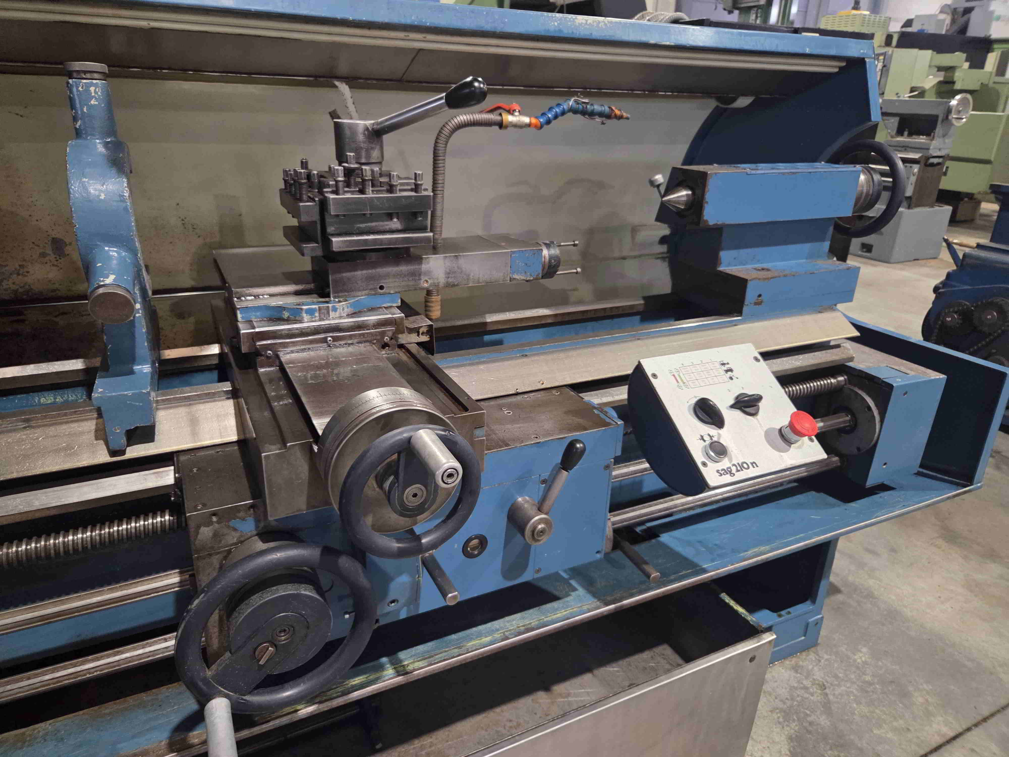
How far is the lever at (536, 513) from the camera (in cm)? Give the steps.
Edge pixels: (586, 446), (512, 526)
True span ≈ 14.4 cm
Span in the image = √((586 − 512)² + (526 − 446)²) = 109 px
Focal length ≈ 670 px
Depth = focal length × true span ÷ span in the image = 670 × 14.4 ÷ 109 = 88.5 cm
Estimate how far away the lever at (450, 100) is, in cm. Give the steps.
Edge pixels: (376, 135), (485, 83)
True span ≈ 16.7 cm
Span in the image = √((485 − 376)² + (135 − 83)²) = 121 px
Depth = focal length × true span ÷ span in the image = 670 × 16.7 ÷ 121 = 92.5 cm
